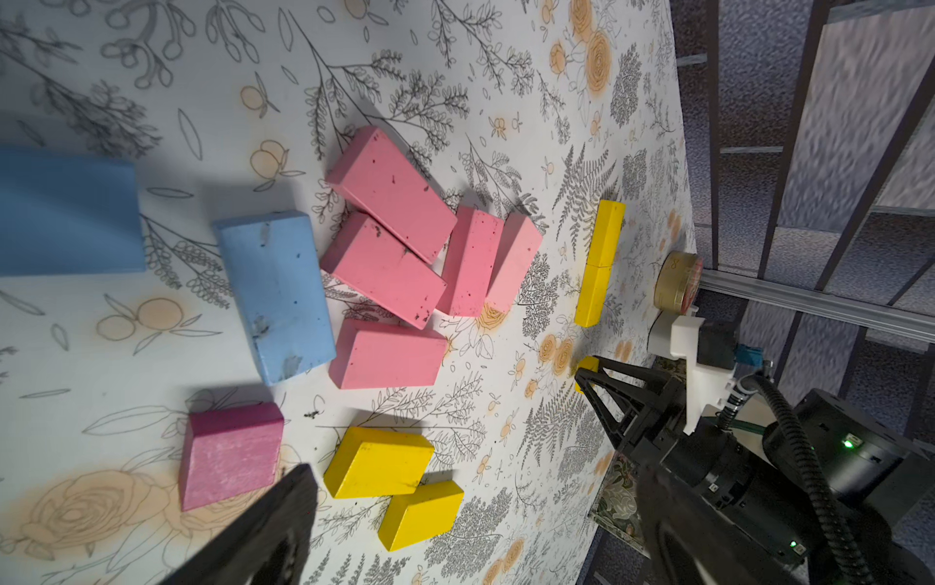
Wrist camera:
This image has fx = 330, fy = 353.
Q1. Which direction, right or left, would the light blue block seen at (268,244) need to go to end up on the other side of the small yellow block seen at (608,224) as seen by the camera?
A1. Right

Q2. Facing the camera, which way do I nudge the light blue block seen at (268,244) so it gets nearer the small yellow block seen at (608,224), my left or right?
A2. Left

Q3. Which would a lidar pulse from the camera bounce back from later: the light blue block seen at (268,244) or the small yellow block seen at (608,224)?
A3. The small yellow block

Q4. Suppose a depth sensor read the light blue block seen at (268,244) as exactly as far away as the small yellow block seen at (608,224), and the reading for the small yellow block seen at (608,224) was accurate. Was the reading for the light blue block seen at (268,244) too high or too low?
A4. Too high

